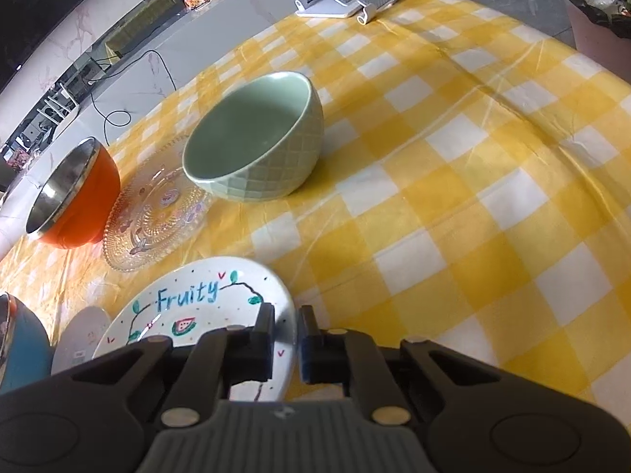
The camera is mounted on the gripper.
To pick up the green bowl, how wide is it across (millimetres)? Answer: About 87 mm.
What's the depth to the cloth at column 488, row 198 (millimetres)? Answer: About 165 mm.
Tell me which of the green bowl and the fruit plate at column 211, row 294 is more distant from the lens. Answer: The green bowl.
